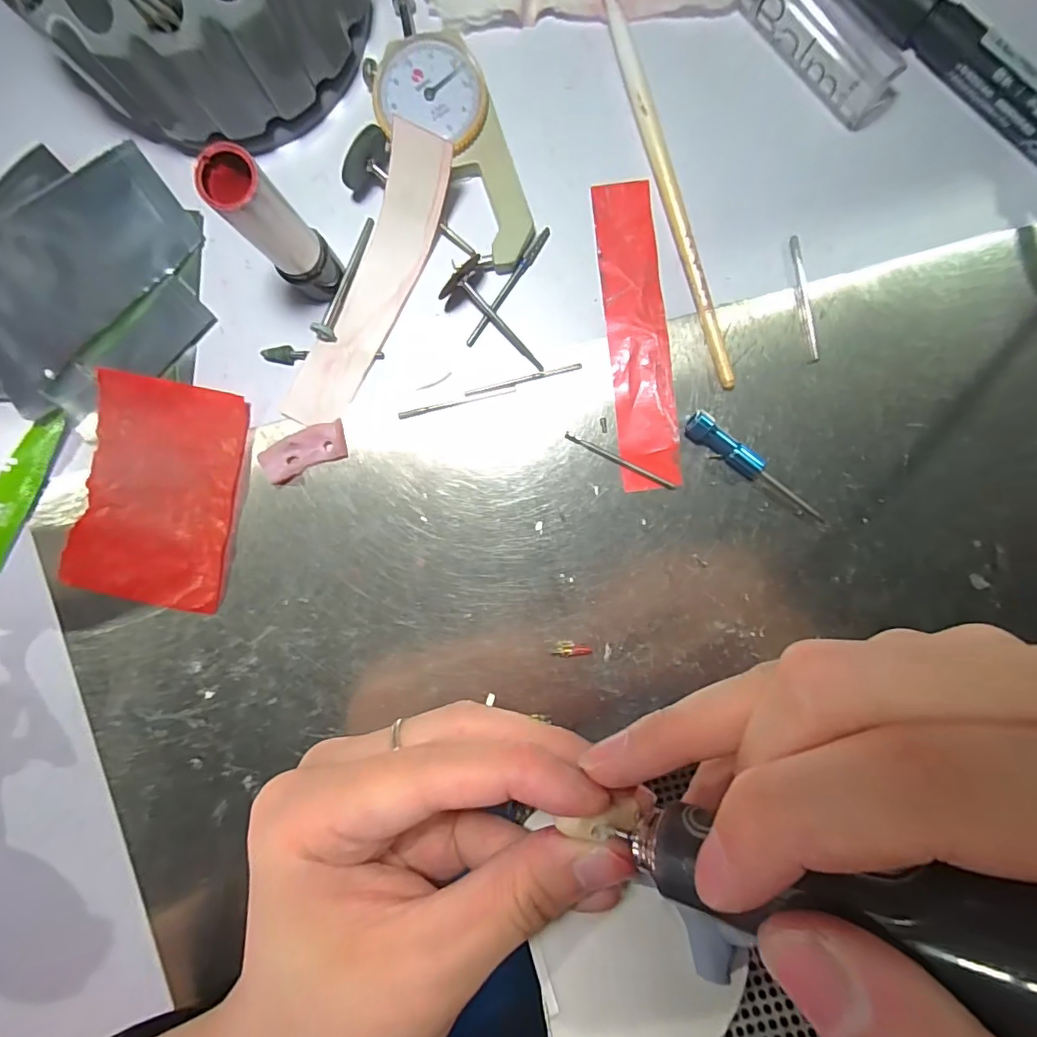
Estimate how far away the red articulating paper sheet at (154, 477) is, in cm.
18.6
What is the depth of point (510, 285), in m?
0.180
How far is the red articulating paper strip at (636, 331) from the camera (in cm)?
18.1
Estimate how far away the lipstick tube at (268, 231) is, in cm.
15.6
